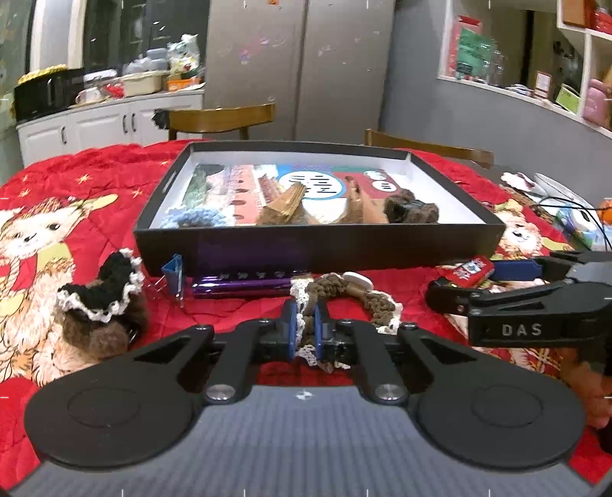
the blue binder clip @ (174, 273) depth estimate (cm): 17.2
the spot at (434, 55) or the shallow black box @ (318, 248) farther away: spot at (434, 55)
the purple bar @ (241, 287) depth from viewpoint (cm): 18.4
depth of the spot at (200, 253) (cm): 18.3
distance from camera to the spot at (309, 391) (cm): 6.1
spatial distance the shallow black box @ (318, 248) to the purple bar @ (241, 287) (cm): 5.9
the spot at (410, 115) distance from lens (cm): 129.3
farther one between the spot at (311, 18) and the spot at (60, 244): spot at (311, 18)
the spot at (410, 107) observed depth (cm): 128.2
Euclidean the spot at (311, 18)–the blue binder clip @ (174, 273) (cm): 138.8
